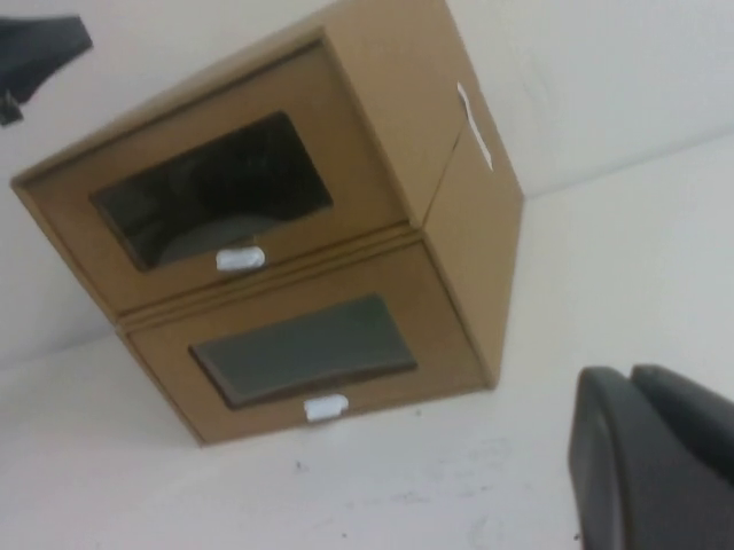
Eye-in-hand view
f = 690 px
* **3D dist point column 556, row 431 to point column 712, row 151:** 41.3 centimetres
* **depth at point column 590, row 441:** 10.3 centimetres
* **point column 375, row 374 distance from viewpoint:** 54.6 centimetres
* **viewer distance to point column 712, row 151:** 71.1 centimetres
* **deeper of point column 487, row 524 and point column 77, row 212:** point column 77, row 212
